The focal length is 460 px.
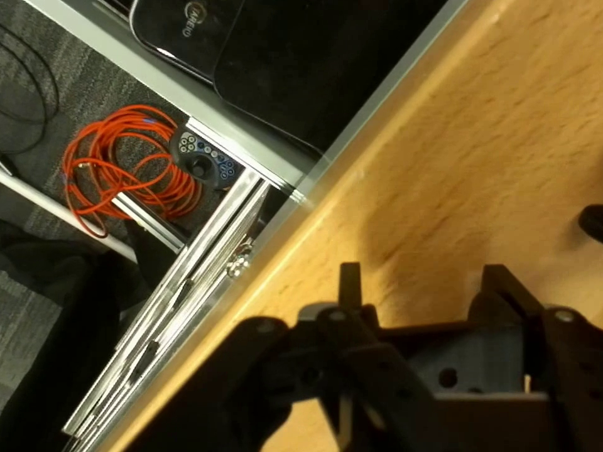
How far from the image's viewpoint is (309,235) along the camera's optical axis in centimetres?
17.6

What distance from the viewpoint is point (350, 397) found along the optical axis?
99 millimetres

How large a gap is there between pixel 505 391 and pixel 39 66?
131.0 centimetres

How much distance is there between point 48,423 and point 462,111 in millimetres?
1003

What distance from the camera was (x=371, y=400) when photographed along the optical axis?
8.5cm

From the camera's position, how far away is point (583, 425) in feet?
0.241

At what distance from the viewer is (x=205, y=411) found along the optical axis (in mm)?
90

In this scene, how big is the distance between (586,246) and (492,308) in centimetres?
5.1

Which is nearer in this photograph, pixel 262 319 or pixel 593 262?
pixel 262 319

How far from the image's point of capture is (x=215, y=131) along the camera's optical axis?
0.264m

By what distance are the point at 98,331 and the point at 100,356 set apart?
67 millimetres

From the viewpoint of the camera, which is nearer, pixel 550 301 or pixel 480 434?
pixel 480 434

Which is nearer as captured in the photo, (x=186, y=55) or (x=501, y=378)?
(x=501, y=378)

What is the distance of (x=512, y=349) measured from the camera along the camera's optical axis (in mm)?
122

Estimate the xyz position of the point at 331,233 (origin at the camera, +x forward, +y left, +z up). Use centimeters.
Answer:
(17.4, -1.1, -0.3)

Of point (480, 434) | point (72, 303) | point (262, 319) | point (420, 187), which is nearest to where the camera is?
point (480, 434)

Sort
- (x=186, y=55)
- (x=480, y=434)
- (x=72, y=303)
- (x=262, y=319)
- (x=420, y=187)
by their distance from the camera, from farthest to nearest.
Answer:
(x=72, y=303)
(x=186, y=55)
(x=420, y=187)
(x=262, y=319)
(x=480, y=434)

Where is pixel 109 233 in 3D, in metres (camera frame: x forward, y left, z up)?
(1.343, 0.535, -0.022)

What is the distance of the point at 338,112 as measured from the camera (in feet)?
0.891

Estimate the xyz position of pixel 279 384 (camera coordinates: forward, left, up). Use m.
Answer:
(0.115, 0.005, -0.039)

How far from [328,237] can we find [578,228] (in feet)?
0.304

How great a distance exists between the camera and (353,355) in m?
0.100

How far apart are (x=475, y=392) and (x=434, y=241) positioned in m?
0.062
